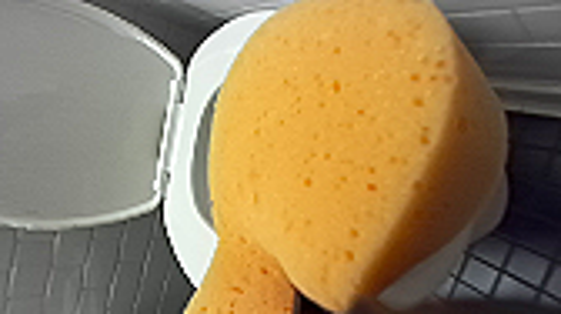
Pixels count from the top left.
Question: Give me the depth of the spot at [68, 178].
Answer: 492 mm

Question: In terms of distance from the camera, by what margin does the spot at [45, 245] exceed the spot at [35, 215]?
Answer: 258 mm

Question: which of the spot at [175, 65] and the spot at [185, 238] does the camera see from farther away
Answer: the spot at [175, 65]

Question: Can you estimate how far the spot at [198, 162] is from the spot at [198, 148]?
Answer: 23 mm

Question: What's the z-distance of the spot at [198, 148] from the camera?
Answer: 498 mm

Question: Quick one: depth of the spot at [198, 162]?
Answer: 500 mm

